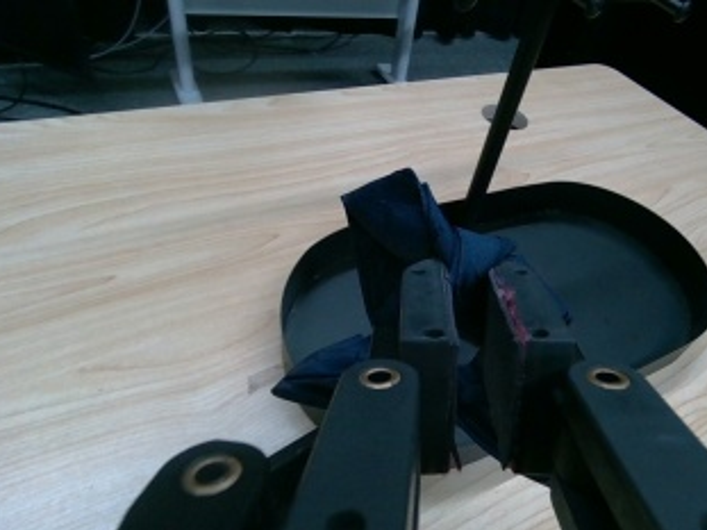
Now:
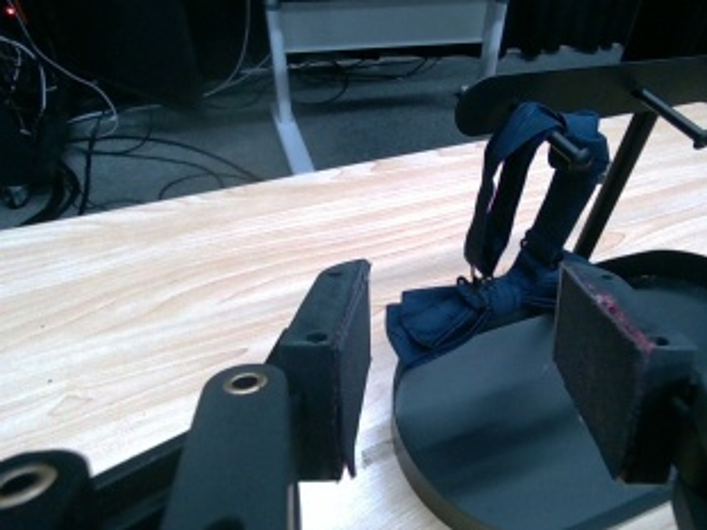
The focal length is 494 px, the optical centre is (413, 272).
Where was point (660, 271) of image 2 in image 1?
[564, 206]
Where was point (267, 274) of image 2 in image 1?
[142, 200]
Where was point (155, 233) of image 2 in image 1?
[2, 154]
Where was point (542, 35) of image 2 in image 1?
[457, 18]
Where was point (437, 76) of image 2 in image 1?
[352, 52]
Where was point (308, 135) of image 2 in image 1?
hidden
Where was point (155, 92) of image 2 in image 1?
[30, 46]
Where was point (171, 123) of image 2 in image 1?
[52, 86]
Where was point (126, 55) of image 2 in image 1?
out of view
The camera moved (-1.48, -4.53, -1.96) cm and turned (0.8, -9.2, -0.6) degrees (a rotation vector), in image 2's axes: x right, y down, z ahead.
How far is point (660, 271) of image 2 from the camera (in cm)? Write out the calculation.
In image 1: (564, 206)
Lens distortion: small
Corrected for the turn = (564, 206) rotated by (-0.8, 9.2, 0.6) degrees = (656, 211)
Parallax in y = 211 - 271 = -60 px
Pixels from centre = 211 - 272 = -61 px
Depth = (focal length * move down - pixels from centre * move ahead) / parallax = (494 * (-4.53) - (-61) * (-1.96)) / (-60) = (-2237.82 - 119.56) / (-60) = -2357.38 / (-60) = 39.3 cm
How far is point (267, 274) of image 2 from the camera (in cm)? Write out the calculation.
In image 1: (142, 200)
Lens distortion: small
Corrected for the turn = (142, 200) rotated by (-0.8, 9.2, 0.6) degrees = (239, 210)
Parallax in y = 210 - 274 = -64 px
Pixels from centre = 210 - 272 = -62 px
Depth = (focal length * move down - pixels from centre * move ahead) / parallax = (494 * (-4.53) - (-62) * (-1.96)) / (-64) = (-2237.82 - 121.52) / (-64) = -2359.34 / (-64) = 36.9 cm
